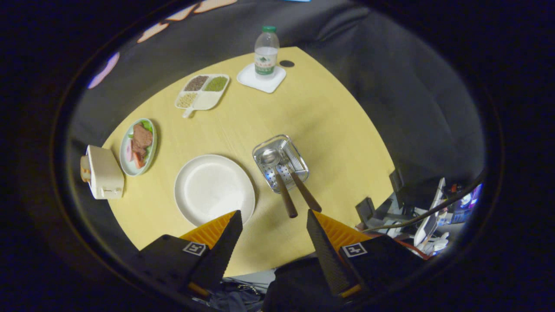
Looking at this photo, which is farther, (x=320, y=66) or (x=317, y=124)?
(x=320, y=66)

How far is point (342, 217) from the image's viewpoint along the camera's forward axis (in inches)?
13.23

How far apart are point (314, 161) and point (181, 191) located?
1.147 ft

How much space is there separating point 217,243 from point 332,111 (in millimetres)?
446

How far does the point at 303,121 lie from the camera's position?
371 millimetres

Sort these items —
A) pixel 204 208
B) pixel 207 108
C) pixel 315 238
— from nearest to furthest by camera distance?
pixel 315 238 → pixel 204 208 → pixel 207 108

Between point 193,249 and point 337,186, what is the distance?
13.98 inches

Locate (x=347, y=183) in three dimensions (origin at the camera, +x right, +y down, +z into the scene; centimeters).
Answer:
(18.4, 6.8, 35.3)

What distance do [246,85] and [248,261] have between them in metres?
0.59

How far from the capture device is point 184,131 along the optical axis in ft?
1.08

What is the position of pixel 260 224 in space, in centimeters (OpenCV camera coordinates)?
(-4.8, 17.4, 31.2)

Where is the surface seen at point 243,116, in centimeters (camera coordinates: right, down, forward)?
(-9.9, -13.8, 35.4)

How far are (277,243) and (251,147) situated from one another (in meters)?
0.29

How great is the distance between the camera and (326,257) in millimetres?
75

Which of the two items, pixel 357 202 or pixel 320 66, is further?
pixel 320 66

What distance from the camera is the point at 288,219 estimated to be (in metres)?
0.32

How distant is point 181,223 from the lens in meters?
0.28

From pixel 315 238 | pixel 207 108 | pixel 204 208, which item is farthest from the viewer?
pixel 207 108

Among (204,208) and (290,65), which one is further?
(290,65)

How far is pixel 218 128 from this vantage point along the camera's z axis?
0.34 m

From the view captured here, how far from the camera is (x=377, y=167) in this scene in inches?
14.66

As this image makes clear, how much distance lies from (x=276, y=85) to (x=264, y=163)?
0.29 m

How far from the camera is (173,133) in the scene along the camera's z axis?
0.32m
